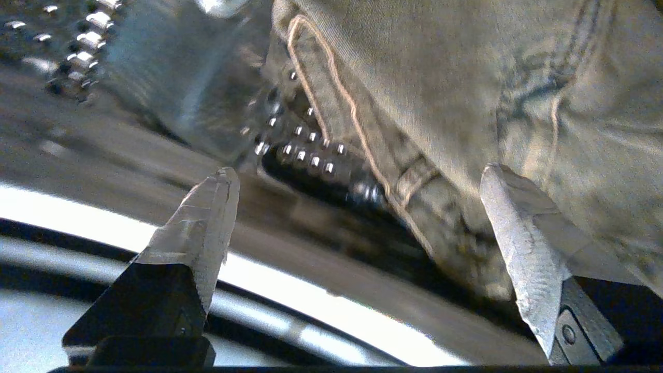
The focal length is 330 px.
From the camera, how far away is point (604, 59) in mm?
185

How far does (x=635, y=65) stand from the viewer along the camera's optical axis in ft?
0.573

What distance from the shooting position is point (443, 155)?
214 millimetres

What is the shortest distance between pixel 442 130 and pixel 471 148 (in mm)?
25

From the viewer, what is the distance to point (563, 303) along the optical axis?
0.076 meters

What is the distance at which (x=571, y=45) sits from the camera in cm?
18.9

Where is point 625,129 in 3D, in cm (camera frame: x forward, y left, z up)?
(18.8, -16.7, 3.3)

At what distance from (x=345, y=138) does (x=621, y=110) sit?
6.30 inches

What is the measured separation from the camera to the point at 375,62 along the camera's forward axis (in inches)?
7.44

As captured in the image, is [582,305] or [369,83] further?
[369,83]

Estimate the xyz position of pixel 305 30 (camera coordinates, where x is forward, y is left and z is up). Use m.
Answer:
(0.189, 0.014, 0.089)

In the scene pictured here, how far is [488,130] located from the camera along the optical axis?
22.0 centimetres

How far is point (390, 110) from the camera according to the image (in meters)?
0.203

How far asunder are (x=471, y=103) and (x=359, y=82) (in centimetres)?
7.5

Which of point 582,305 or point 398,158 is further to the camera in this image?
point 398,158

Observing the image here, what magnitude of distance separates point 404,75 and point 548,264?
0.143m
